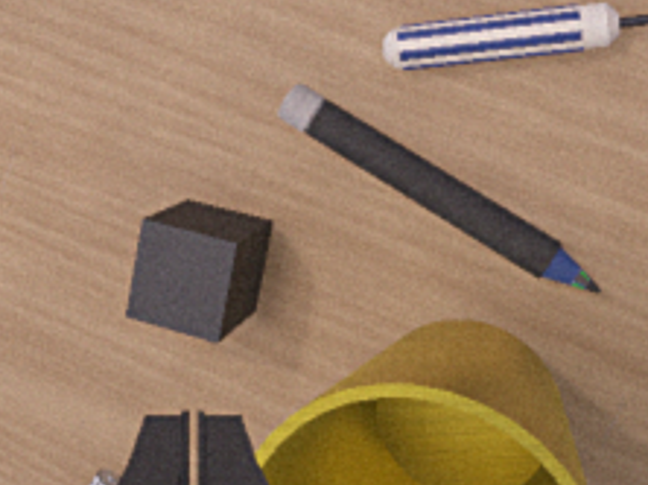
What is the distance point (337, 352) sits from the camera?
377 mm

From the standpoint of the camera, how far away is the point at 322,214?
14.55 inches

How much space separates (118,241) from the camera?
0.388 meters

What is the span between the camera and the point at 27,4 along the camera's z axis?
0.379 metres

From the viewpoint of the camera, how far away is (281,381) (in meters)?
0.383

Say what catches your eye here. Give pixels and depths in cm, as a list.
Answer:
- screwdriver [547,30]: 33.1 cm
- block [199,270]: 33.9 cm
- marker [433,188]: 34.7 cm
